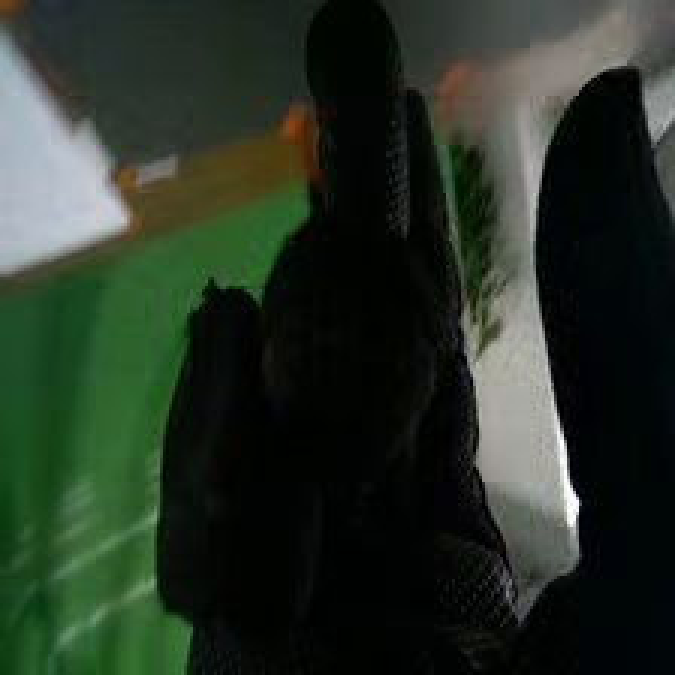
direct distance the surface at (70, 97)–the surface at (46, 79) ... 12 mm
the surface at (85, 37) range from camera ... 132 mm
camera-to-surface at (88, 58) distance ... 139 mm
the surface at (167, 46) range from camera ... 151 mm
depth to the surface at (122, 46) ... 141 mm
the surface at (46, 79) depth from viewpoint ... 139 mm
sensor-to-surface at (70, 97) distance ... 151 mm
